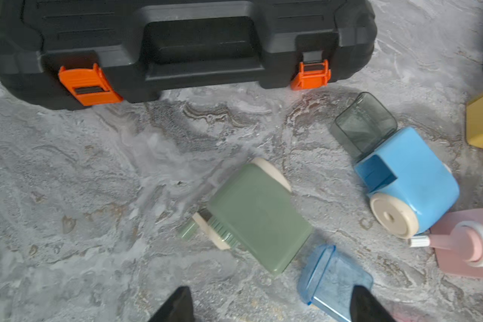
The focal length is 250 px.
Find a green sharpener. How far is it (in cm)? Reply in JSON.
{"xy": [260, 218], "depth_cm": 21.0}
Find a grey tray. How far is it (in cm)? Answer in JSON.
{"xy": [364, 126], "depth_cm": 30.4}
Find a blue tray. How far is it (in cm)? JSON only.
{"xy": [331, 281], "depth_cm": 22.8}
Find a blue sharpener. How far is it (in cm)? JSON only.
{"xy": [409, 178], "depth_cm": 23.3}
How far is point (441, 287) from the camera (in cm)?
26.1
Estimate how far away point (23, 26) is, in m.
0.218
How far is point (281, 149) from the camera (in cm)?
29.0
